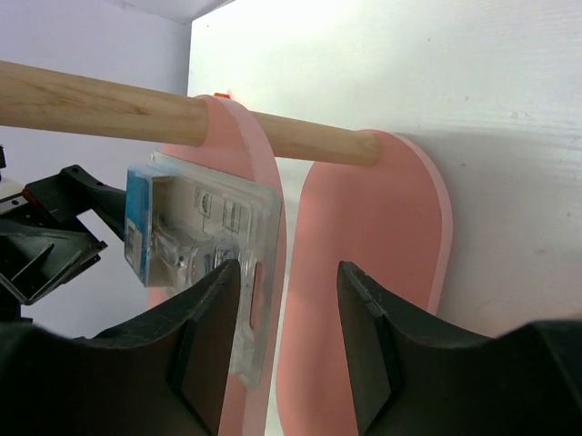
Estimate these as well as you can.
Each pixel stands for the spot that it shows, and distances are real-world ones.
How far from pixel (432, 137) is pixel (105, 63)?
0.651 m
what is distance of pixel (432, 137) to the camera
0.307 m
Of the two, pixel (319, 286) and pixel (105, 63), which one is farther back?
pixel (105, 63)
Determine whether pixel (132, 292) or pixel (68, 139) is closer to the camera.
pixel (68, 139)
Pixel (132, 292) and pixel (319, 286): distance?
0.603 m
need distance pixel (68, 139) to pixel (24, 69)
0.599 m
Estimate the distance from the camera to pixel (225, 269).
0.129 m
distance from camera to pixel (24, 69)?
0.168 m
